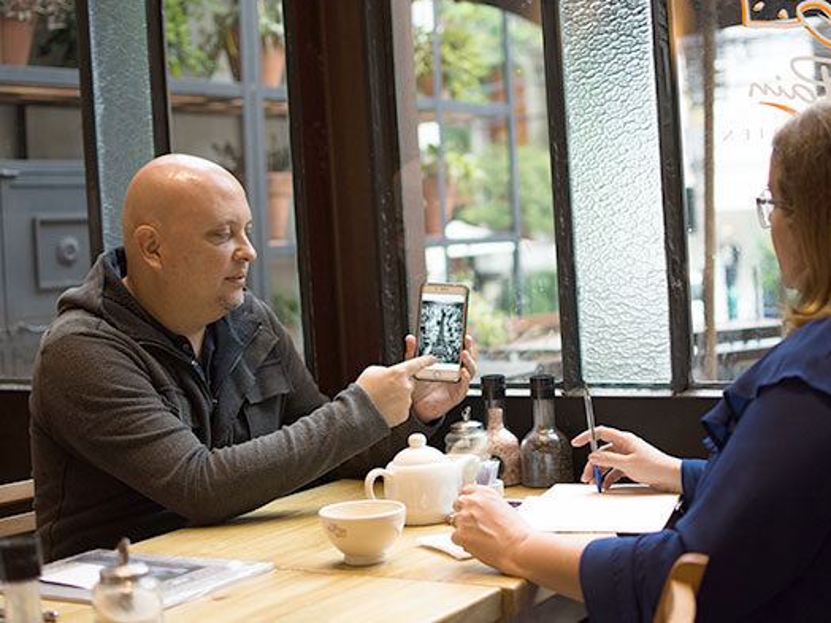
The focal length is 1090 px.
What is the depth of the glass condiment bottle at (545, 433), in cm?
217.2
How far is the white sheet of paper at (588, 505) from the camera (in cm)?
179.2
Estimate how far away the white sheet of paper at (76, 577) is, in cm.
164.6
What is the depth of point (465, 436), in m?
2.11
